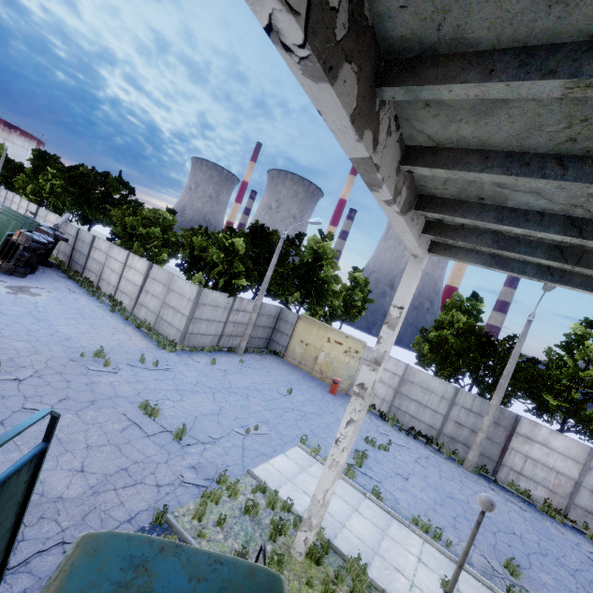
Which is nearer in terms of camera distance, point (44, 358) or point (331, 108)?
point (331, 108)

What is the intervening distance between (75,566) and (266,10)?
393 cm

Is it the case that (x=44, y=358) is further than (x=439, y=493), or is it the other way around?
(x=439, y=493)

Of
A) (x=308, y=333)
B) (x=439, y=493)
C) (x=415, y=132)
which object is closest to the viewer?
(x=415, y=132)

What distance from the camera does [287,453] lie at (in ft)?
36.3

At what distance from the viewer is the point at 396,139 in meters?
3.70

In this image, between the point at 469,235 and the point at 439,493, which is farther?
the point at 439,493

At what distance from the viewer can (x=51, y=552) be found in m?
5.34

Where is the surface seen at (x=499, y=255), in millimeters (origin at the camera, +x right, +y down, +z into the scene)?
(4138, -838, 6078)

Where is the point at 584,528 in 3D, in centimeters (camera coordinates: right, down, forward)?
(1338, 1080, 1385)

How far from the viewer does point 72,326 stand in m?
15.0

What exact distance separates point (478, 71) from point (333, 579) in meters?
9.42

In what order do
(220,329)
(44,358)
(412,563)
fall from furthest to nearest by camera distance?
(220,329), (44,358), (412,563)

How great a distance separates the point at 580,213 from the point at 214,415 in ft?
39.3

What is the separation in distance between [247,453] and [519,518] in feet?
40.3

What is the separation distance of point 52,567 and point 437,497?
40.8 ft

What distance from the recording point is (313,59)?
7.31 ft

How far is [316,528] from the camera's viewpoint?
7.16 m

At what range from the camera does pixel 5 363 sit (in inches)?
394

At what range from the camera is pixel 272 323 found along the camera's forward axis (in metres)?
24.4

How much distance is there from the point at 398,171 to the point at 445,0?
1919 millimetres

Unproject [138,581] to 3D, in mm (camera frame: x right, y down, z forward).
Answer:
(-1078, 1941, 2045)

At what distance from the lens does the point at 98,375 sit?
37.8 feet
